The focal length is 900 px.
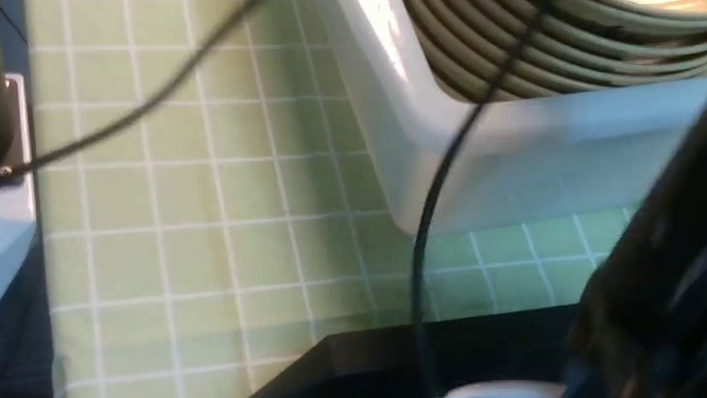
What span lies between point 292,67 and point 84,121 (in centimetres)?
14.6

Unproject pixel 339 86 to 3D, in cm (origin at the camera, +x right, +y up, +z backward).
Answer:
(-0.9, 7.9, -65.1)

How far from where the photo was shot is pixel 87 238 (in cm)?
55.1

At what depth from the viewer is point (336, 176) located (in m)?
0.60

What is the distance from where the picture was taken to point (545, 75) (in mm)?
504

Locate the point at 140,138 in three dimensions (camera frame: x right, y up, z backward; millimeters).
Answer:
(-135, 38, -598)

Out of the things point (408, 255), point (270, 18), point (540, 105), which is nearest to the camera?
point (540, 105)

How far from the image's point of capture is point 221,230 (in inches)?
22.35

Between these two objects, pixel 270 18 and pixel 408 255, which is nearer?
pixel 408 255

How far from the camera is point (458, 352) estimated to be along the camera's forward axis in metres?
0.51

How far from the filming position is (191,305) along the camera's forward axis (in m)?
0.54

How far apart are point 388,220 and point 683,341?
0.900ft

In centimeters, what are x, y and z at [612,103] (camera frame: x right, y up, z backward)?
(13.7, 5.1, -47.8)

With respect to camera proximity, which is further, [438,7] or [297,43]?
[297,43]

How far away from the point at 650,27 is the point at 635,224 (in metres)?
0.17

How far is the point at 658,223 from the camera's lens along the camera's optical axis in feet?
1.07

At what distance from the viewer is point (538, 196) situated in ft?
1.86

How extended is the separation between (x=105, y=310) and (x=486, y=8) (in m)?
0.27

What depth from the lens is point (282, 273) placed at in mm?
557

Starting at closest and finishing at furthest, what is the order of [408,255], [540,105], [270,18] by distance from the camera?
1. [540,105]
2. [408,255]
3. [270,18]

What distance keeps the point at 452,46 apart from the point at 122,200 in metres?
0.22

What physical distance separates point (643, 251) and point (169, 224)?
1.048 feet

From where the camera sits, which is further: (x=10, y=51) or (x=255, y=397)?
(x=10, y=51)
